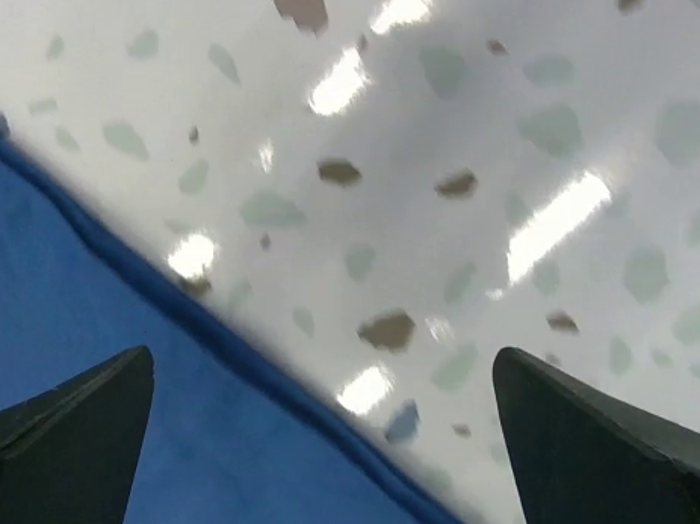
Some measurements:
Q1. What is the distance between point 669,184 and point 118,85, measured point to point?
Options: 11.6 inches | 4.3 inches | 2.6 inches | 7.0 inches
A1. 7.0 inches

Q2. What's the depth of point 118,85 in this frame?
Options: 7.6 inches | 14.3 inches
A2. 7.6 inches

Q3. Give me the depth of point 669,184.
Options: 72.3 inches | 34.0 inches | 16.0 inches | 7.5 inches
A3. 7.5 inches

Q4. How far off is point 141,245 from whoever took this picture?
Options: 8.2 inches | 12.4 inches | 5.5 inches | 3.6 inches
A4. 8.2 inches

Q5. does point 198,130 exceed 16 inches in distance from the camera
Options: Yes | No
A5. No

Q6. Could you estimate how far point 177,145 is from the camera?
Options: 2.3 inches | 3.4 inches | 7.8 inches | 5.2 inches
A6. 7.8 inches

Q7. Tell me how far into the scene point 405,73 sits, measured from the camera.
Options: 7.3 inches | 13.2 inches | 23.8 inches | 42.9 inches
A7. 7.3 inches

